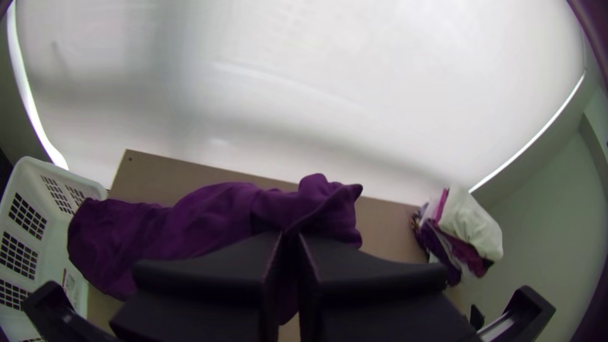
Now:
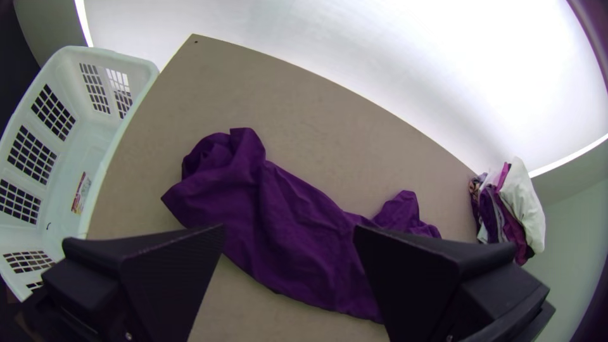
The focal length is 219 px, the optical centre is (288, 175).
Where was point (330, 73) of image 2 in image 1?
[250, 161]
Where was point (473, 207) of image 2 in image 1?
[418, 240]
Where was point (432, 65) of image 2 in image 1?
[343, 132]
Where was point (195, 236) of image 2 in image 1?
on the gripper
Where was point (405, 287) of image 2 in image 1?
on the gripper
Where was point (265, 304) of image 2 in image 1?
out of view
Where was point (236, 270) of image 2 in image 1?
out of view
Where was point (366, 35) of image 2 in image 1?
[272, 124]
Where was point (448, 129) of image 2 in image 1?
[377, 177]
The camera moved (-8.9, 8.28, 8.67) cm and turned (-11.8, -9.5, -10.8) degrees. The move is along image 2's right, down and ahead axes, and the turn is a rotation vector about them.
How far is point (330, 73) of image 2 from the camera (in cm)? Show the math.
Match in image 1: (250, 161)
Lens distortion: too large to triangulate
Depth by eye ≈ 48.5 cm
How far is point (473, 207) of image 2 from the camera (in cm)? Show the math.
Match in image 1: (418, 240)
Lens distortion: too large to triangulate
Depth by eye ≈ 52.3 cm
